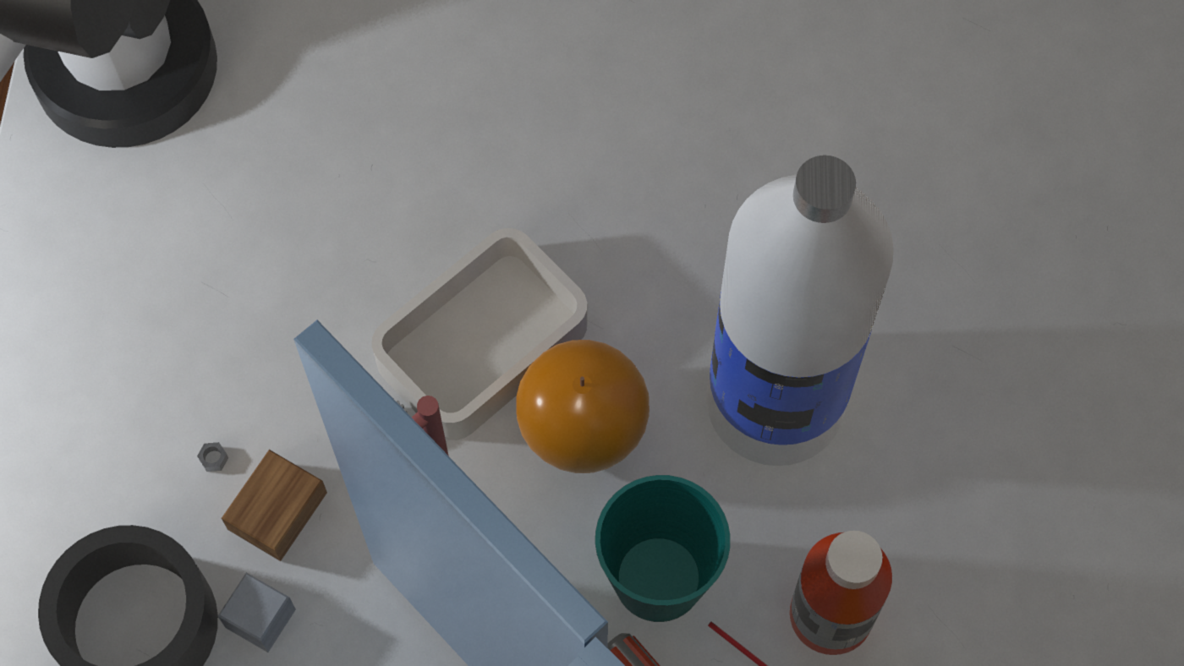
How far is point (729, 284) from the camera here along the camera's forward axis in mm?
1125

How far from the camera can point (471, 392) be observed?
132.4 cm

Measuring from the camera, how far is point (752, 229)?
109.0 cm

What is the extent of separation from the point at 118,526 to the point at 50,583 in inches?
2.01

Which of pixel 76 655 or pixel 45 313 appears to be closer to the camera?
pixel 76 655

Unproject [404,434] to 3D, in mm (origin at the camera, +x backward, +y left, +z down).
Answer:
(-923, 83, 45)

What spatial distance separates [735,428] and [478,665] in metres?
0.213

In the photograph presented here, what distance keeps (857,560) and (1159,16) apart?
19.77 inches

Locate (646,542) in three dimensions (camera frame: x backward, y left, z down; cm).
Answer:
(-128.6, -3.4, 12.9)

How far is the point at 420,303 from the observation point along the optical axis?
1316 millimetres

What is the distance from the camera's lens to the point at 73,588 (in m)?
1.251

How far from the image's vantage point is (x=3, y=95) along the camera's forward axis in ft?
7.399

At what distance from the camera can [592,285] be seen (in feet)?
4.446

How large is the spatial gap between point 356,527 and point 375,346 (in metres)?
0.113

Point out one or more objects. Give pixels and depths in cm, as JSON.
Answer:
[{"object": "nut", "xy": [208, 450], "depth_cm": 130.8}, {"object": "block", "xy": [256, 612], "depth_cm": 124.1}]

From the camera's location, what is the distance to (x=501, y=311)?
1.345 m
